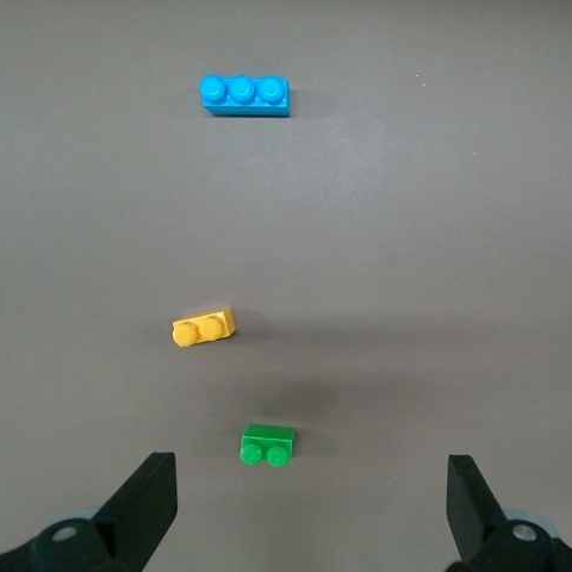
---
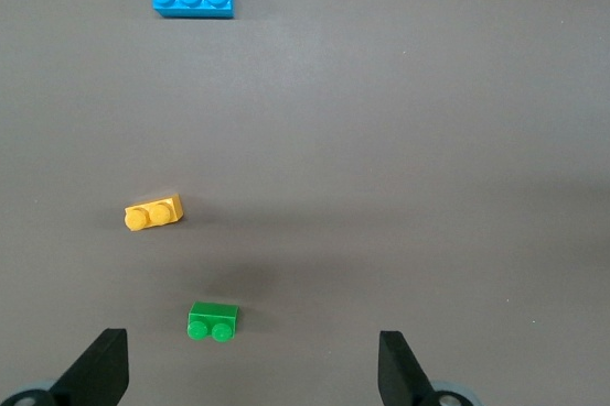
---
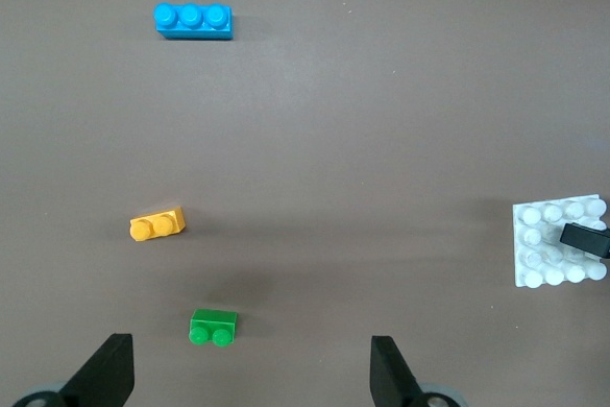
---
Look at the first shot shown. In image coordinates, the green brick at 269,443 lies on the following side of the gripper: left.
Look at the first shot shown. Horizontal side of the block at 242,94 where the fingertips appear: right
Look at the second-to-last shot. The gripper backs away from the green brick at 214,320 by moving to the right.
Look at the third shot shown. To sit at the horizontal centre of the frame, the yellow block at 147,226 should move right.
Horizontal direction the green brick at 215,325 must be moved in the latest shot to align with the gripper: right.
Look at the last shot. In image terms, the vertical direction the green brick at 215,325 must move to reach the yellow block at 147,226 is up.
